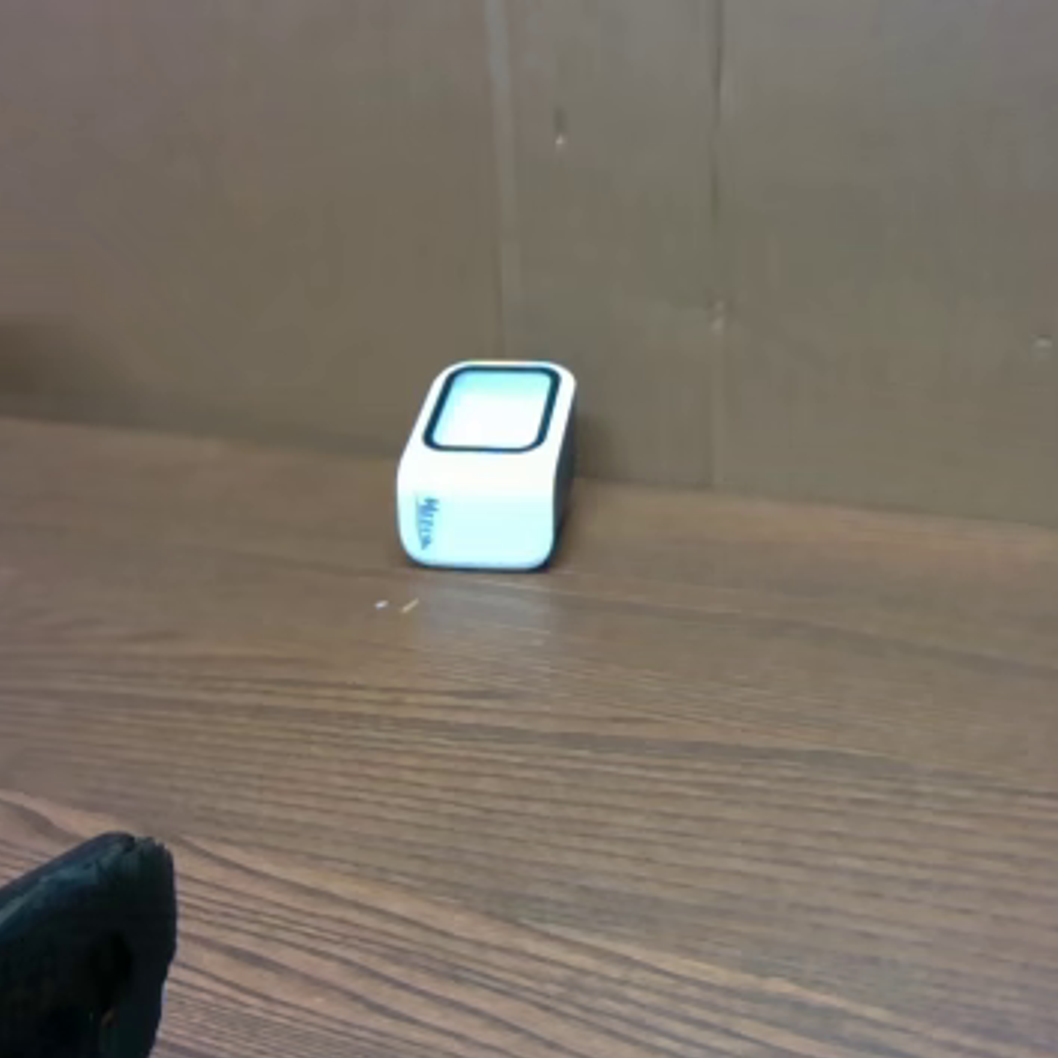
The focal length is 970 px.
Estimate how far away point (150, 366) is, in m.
0.78
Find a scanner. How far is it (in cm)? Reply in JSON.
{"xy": [488, 464], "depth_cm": 53.5}
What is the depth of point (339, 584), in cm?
54.3
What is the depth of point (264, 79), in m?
0.64
